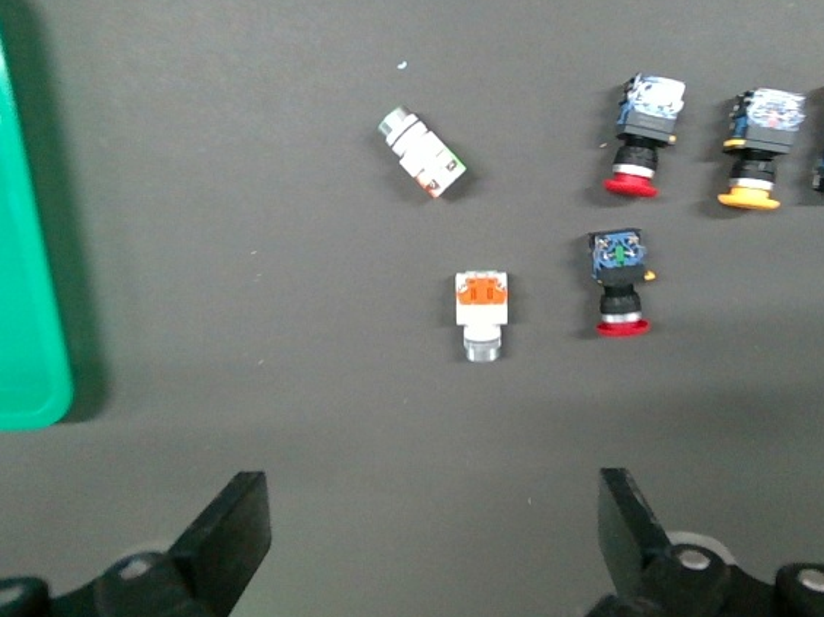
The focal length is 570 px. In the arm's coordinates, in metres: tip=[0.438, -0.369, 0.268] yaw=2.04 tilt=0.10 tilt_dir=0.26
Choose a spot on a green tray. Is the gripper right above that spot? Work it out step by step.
Green tray: at (34, 356)
Where the gripper would land: (463, 318)
Gap right in the image: about -0.341 m
Gap up in the image: about -0.030 m
Image right, in the arm's axes = (cos(yaw), sin(yaw)) = (cos(2.04), sin(2.04)) = (-0.452, 0.892)
Image up, in the arm's axes = (-sin(yaw), cos(yaw)) = (-0.892, -0.452)
Move = gap right * image right + gap up * image up = -0.341 * (-0.452, 0.892) + (-0.030) * (-0.892, -0.452) = (0.181, -0.291) m
New position = tip + move = (0.438, -0.369) + (0.181, -0.291) = (0.619, -0.660) m
Length of the move = sqrt(0.181^2 + (-0.291)^2) = 0.343 m
Lined up (within 0.02 m)? 0.343 >= 0.02, so no
